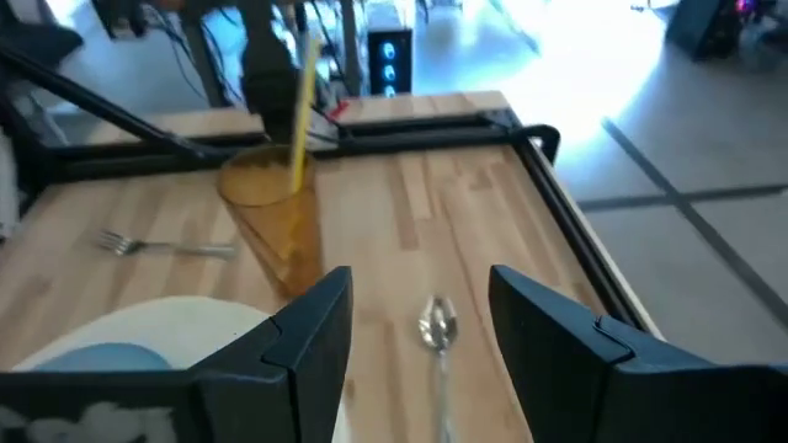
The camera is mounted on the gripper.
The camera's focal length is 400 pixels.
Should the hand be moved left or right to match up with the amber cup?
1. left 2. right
1. left
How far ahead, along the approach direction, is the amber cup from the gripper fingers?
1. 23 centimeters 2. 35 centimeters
1. 23 centimeters
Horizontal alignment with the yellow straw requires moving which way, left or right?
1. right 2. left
2. left
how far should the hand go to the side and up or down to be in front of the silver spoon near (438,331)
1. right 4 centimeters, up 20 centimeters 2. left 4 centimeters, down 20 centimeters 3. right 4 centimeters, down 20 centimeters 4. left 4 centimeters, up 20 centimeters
3. right 4 centimeters, down 20 centimeters
